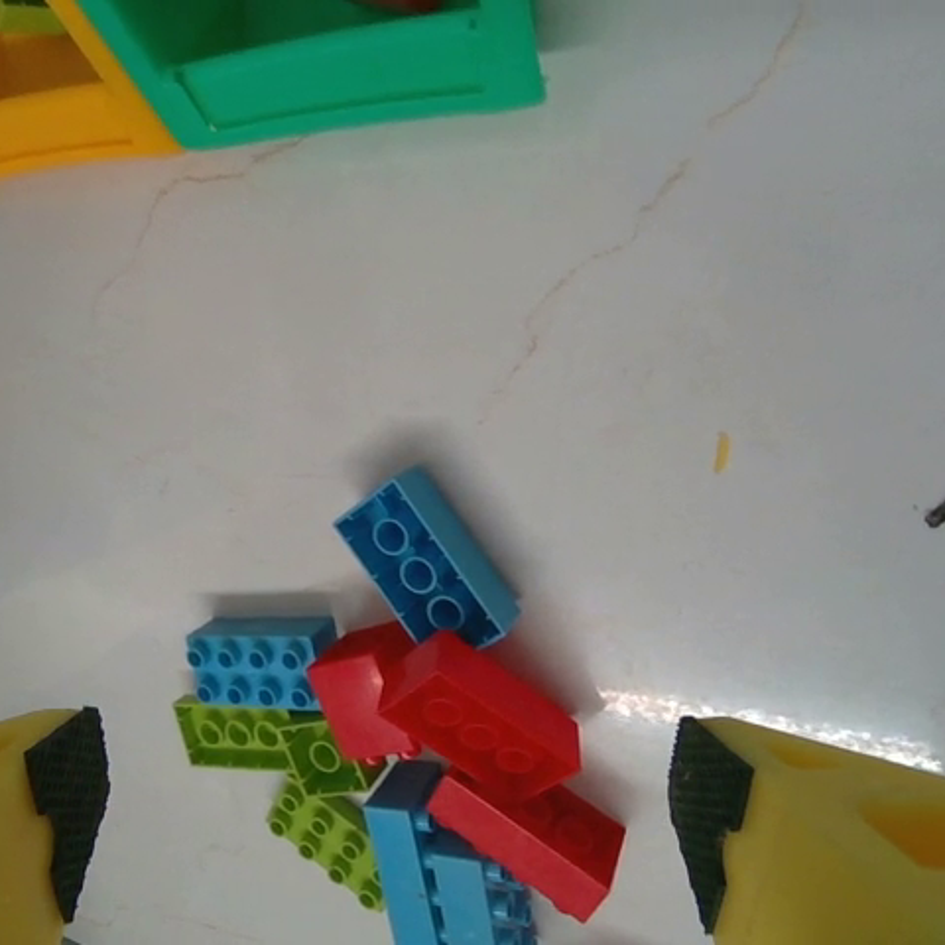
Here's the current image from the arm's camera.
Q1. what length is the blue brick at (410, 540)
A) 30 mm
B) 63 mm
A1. B)

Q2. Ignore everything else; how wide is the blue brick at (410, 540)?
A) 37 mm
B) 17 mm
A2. A)

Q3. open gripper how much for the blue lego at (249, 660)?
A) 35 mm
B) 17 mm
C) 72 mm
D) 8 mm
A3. A)

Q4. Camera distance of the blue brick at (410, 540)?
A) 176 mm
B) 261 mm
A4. B)

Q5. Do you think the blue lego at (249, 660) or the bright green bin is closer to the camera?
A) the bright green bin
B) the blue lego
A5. A)

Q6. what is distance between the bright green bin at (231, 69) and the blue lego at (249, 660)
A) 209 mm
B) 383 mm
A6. A)

